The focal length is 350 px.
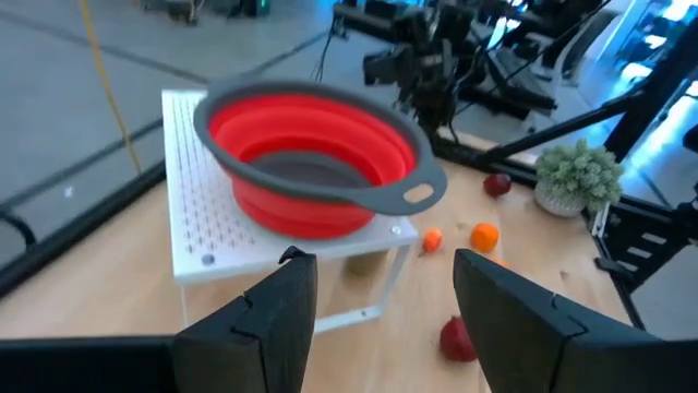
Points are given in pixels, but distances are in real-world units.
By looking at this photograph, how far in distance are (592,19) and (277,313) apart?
12.251 feet

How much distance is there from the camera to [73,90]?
2.328 m

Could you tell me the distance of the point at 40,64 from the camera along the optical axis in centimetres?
249.7

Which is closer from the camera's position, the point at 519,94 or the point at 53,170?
the point at 519,94

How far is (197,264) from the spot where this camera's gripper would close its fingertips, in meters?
0.201

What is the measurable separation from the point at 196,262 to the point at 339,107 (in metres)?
0.218

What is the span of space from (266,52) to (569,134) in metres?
3.499

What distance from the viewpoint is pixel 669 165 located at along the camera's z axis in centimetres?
321.7

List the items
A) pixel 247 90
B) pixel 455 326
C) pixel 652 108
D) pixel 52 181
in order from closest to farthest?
1. pixel 247 90
2. pixel 455 326
3. pixel 652 108
4. pixel 52 181

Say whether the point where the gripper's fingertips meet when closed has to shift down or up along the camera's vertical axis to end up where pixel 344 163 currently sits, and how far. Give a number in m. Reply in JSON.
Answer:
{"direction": "up", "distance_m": 0.060}

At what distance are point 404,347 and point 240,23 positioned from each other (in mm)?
4741

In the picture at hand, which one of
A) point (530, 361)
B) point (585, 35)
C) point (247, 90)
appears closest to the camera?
point (530, 361)

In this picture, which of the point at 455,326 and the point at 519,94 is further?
the point at 519,94

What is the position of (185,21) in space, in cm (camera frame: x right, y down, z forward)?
(-186.1, -200.5, 392.8)

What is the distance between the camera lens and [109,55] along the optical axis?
9.370ft

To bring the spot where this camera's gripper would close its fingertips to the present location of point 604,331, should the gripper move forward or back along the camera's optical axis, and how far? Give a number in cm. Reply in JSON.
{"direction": "back", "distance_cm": 5.0}

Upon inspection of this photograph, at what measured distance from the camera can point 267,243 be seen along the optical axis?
295 mm

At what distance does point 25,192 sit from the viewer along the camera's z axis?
1571 mm

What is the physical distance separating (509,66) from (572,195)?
2.440 feet

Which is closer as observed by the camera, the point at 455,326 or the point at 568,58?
the point at 455,326

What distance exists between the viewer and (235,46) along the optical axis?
3597 millimetres

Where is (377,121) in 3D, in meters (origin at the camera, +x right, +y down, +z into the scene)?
(0.028, -0.083, 0.374)

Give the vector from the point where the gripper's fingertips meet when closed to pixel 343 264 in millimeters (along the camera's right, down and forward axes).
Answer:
(-22, 68, 369)

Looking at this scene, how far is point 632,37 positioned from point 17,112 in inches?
229.41

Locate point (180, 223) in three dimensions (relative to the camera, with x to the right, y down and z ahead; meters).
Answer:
(-0.142, 0.019, 0.292)

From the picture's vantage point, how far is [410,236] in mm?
343

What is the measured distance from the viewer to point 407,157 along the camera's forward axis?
0.332 m
